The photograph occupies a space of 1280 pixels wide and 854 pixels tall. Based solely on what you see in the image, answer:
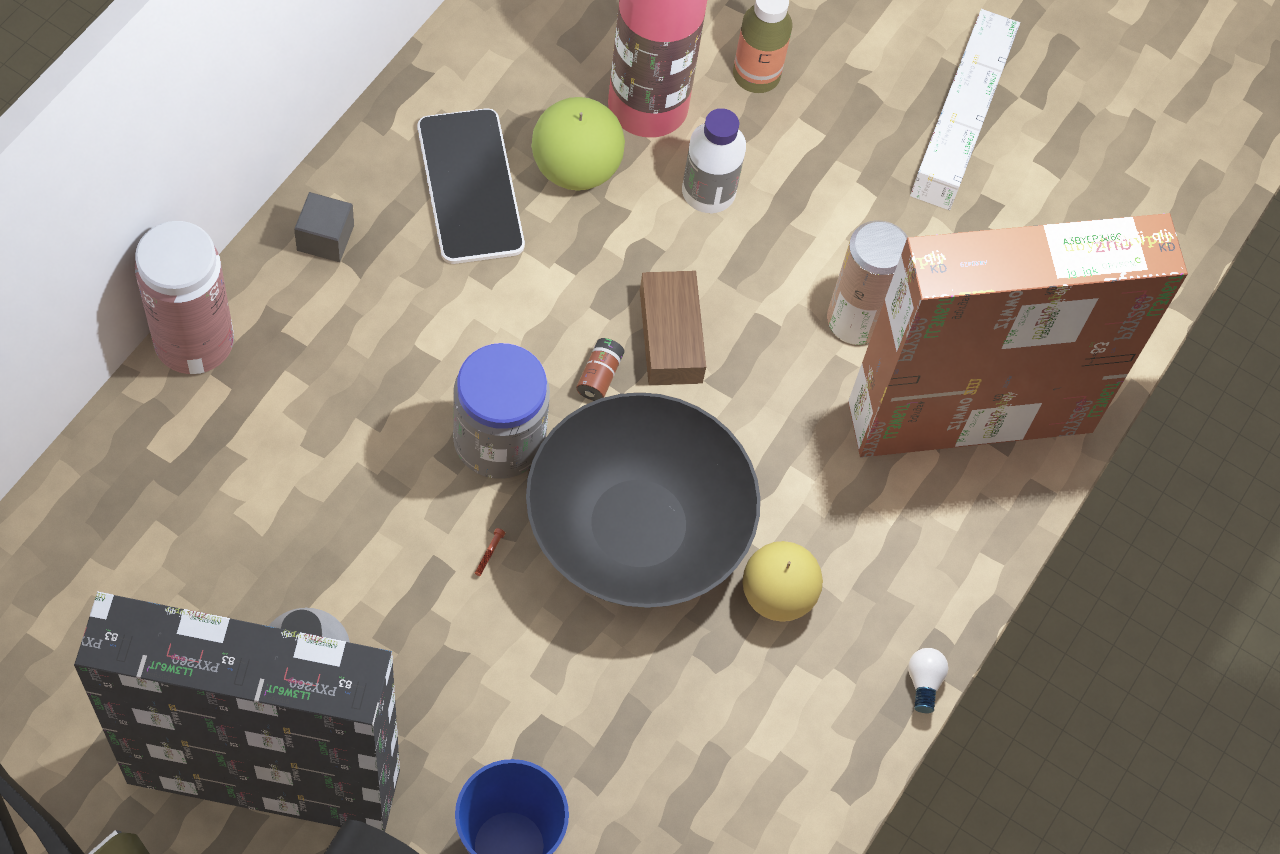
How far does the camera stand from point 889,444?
1.916 m

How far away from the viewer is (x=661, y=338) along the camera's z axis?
193.4 cm

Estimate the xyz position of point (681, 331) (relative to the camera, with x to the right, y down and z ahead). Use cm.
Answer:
(3.6, -8.3, 193.8)

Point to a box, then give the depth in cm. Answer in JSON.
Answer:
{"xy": [965, 110], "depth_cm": 204.9}

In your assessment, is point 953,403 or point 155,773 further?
point 953,403

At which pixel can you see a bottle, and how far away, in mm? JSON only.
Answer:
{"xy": [762, 46], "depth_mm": 2026}

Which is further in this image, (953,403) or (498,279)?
(498,279)

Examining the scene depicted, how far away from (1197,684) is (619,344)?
3.648 ft

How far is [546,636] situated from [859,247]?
41.9cm

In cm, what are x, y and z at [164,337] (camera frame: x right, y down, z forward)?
(-39.8, -7.5, 186.0)

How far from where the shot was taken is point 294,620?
1.665 meters

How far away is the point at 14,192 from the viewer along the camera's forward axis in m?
1.591

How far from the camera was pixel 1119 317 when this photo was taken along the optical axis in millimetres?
1759

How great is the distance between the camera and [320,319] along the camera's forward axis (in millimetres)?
1952

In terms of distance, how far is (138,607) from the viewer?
152.9 centimetres

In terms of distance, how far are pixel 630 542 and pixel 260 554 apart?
0.310m

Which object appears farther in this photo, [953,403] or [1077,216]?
[1077,216]

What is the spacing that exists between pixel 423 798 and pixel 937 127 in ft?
2.535

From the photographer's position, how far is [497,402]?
1807 millimetres
